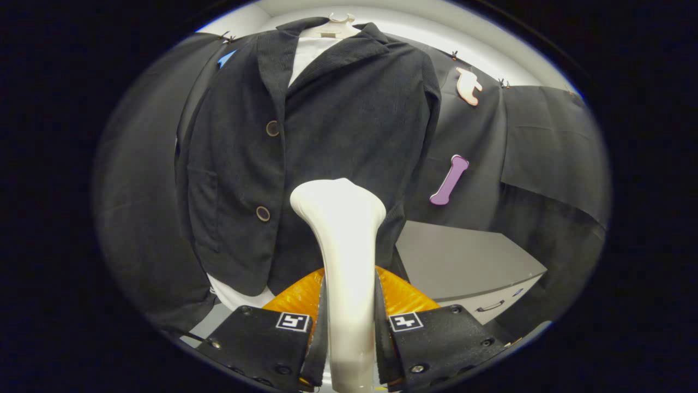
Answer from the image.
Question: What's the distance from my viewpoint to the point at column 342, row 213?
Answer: 5.4 inches

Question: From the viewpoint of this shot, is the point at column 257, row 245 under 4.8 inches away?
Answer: No

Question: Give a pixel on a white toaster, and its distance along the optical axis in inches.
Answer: I don't see any white toaster in this image.

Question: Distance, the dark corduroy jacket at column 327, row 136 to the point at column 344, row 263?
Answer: 7.0 inches

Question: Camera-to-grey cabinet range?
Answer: 14.1 inches

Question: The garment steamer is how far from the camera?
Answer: 4.9 inches

